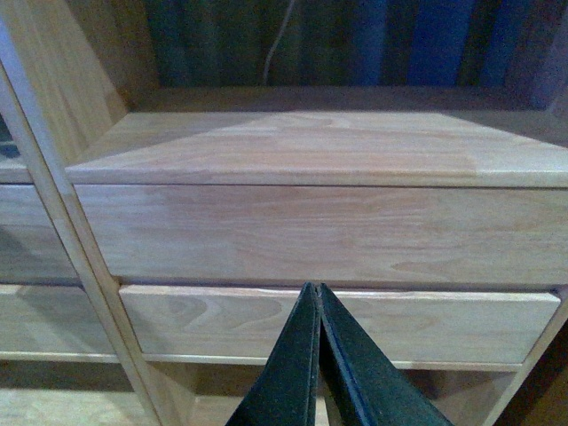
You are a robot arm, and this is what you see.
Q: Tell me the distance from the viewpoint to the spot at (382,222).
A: 0.370 m from the camera.
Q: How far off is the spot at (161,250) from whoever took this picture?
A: The spot at (161,250) sits about 0.411 m away.
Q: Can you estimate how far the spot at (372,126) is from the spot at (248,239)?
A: Somewhere around 0.205 m.
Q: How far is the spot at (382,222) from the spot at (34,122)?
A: The distance is about 0.347 m.
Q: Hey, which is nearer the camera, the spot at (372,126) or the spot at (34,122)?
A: I'd say the spot at (34,122).
